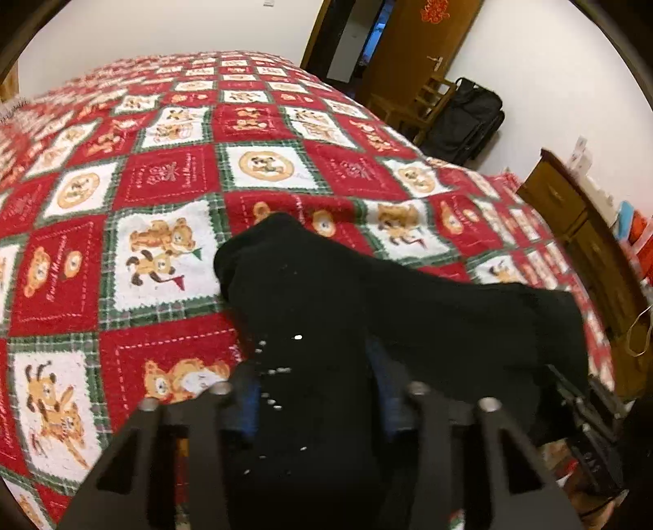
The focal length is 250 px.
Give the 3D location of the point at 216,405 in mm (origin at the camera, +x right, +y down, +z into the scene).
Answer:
(-32, 40, 66)

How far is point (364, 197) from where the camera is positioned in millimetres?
224

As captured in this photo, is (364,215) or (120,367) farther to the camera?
(364,215)

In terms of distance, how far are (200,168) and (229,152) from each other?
0.132ft

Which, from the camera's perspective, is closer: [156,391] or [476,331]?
[156,391]

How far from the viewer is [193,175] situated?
0.606 feet

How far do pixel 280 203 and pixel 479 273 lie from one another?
0.634 feet

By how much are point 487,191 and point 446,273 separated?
0.943ft

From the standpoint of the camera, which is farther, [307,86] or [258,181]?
[307,86]

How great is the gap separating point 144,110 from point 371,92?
2.549 m

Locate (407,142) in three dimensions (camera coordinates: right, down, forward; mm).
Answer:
(153, -237, 371)

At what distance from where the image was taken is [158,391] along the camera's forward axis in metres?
0.096

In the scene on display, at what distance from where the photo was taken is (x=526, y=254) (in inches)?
11.22

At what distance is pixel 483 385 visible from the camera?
0.116 metres

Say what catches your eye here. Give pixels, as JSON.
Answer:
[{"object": "black pants", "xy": [327, 310]}]

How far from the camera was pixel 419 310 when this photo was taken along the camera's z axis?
136 millimetres

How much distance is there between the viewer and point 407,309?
13.6 cm

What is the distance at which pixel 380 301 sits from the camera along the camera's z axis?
0.438ft
